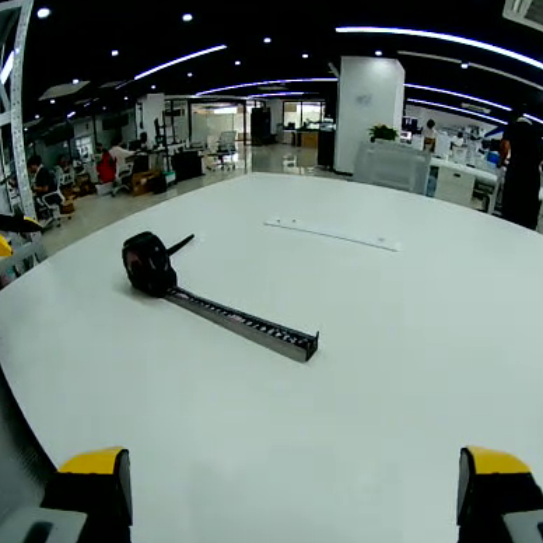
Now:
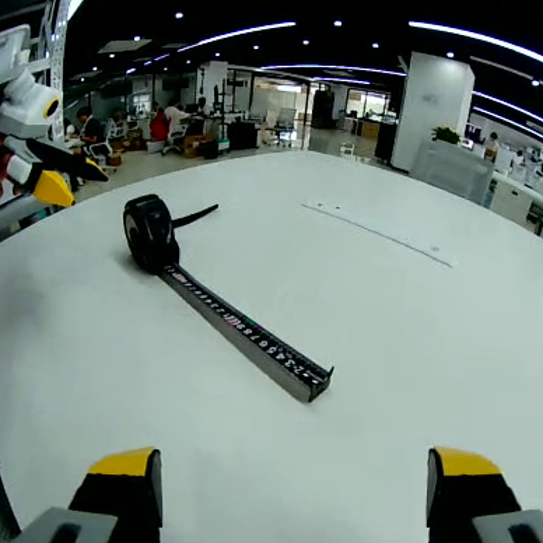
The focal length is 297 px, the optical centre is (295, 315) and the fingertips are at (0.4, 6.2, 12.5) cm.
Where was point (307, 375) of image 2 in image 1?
[301, 342]
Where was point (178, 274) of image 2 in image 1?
[180, 294]
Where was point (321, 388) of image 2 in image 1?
[313, 348]
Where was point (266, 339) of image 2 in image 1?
[264, 325]
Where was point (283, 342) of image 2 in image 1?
[277, 324]
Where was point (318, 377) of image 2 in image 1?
[309, 341]
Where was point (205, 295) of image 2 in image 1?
[208, 305]
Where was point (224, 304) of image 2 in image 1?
[225, 308]
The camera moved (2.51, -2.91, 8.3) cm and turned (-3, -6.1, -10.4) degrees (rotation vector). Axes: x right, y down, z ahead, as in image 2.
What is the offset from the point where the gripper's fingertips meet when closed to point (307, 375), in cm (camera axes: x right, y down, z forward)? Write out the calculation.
Match in image 1: (301, 342)
Lens distortion: small
Corrected for the turn = (301, 342) rotated by (3, 6.1, 10.4) degrees = (329, 330)
Parallax in y = 330 - 375 = -45 px
Pixels from centre = 330 - 315 = 15 px
Depth = (focal length × move down - pixels from centre × move ahead) / parallax = (297 × (-2.91) - 15 × 8.3) / (-45) = (-864.27 - 124.5) / (-45) = -988.77 / (-45) = 22.0 cm
Right of the camera ≈ 0.8 cm
Down from the camera ≈ 4.6 cm
From the fingertips = (right, down, depth) - fingertips = (0.8, 4.6, 22.0) - (0.4, 6.2, 12.5) = (0.4, -1.6, 9.5) cm
Between the fingers? no
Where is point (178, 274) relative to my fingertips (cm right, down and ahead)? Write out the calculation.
Match in image 1: (180, 294)
Lens distortion: small
Corrected for the turn = (180, 294) rotated by (3, 6.1, 10.4) degrees = (221, 262)
Parallax in x = 221 - 178 = 43 px
Pixels from centre = 221 - 295 = -74 px
Depth = (focal length × move right - pixels from centre × move ahead) / parallax = (297 × 2.51 - (-74) × 8.3) / 43 = (745.47 - (-614.2)) / 43 = 1359.67 / 43 = 31.6 cm
Right of the camera ≈ -13.3 cm
Down from the camera ≈ -4.5 cm
From the fingertips = (right, down, depth) - fingertips = (-13.3, -4.5, 31.6) - (0.4, 6.2, 12.5) = (-13.7, -10.7, 19.1) cm
Between the fingers? no
